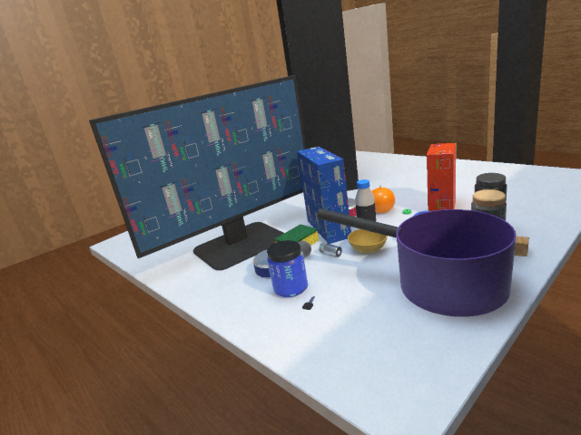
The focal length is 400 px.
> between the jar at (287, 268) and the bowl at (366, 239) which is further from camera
The bowl
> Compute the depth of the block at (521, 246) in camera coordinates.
About 81.7cm
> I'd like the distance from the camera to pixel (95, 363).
About 191.3cm
